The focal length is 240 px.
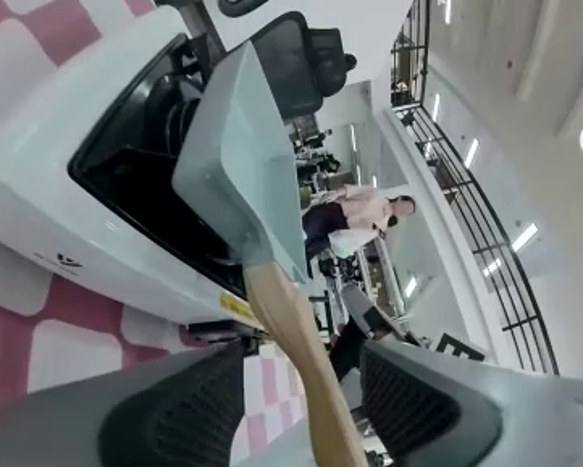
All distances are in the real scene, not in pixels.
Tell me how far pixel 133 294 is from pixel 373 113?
6222mm

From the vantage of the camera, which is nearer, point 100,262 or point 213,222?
point 100,262

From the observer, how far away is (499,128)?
179.51 inches

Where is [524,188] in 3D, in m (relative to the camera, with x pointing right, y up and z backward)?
(5.409, 1.053, -4.281)

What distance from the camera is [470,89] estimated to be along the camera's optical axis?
17.064ft

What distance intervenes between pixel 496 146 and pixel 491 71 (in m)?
2.074

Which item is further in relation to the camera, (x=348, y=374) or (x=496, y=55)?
(x=496, y=55)

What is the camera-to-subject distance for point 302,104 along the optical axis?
46.68 inches

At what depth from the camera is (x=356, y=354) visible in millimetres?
301

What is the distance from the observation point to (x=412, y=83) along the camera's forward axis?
4.994 m

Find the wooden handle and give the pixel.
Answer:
(317, 385)

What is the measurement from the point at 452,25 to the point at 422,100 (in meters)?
3.032

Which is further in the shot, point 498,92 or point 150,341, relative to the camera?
point 498,92

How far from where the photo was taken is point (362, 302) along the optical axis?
0.315 meters

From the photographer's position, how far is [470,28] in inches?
175.00

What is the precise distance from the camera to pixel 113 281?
0.123 metres

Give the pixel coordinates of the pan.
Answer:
[236, 138]

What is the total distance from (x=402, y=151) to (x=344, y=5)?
10.038 ft

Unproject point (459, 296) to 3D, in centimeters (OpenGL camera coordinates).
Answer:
(251.9, -96.5, -316.0)
